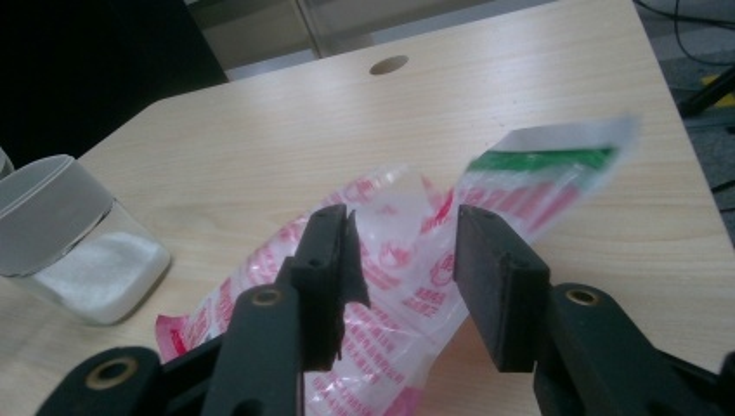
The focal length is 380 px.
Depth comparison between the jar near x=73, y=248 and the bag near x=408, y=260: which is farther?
jar
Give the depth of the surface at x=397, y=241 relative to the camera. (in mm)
171
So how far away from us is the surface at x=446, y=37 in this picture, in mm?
461
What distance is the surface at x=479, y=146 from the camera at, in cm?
28.0
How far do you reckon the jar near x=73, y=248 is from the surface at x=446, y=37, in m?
0.432
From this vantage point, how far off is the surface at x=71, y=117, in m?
1.085
